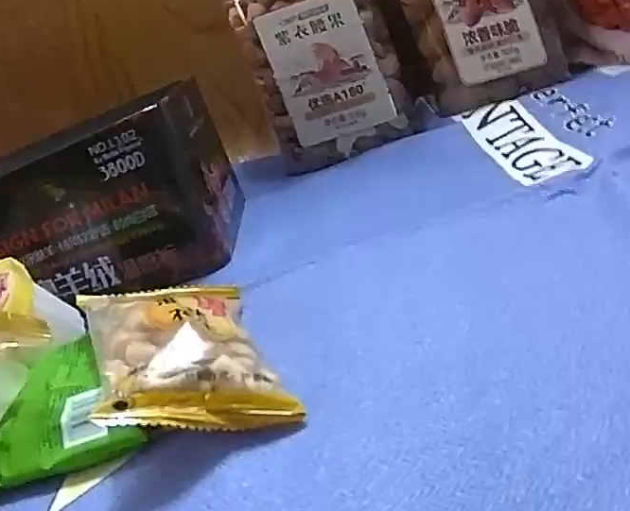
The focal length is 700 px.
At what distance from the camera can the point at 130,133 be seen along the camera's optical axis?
30.9cm

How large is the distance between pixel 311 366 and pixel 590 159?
16.1 cm

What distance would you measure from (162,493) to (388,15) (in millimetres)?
355

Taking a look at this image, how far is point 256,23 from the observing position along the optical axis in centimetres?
41.5

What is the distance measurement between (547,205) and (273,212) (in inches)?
6.55

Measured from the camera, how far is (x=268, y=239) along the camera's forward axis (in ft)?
1.153

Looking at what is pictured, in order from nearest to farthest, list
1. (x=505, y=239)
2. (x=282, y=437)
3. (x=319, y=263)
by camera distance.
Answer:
(x=282, y=437) < (x=505, y=239) < (x=319, y=263)

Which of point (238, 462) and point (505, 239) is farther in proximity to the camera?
point (505, 239)

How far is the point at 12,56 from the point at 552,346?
46.6 centimetres

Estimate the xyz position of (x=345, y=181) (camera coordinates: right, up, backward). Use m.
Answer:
(0.017, 0.041, -0.386)

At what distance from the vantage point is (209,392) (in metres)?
0.198

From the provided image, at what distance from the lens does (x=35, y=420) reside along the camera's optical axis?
8.70 inches

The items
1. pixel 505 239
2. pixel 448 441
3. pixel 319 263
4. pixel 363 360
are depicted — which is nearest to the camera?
pixel 448 441

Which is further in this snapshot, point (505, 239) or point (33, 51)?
point (33, 51)

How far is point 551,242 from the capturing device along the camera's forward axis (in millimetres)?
242

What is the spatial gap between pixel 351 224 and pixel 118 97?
280mm

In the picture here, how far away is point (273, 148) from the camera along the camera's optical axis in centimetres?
53.9

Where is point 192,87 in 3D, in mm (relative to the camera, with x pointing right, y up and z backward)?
(-68, 99, -399)

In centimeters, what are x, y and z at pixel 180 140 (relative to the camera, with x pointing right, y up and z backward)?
(-6.1, 5.5, -32.4)

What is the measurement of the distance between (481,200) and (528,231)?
1.90 inches

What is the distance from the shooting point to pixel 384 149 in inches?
16.29

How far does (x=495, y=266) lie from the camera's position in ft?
0.799
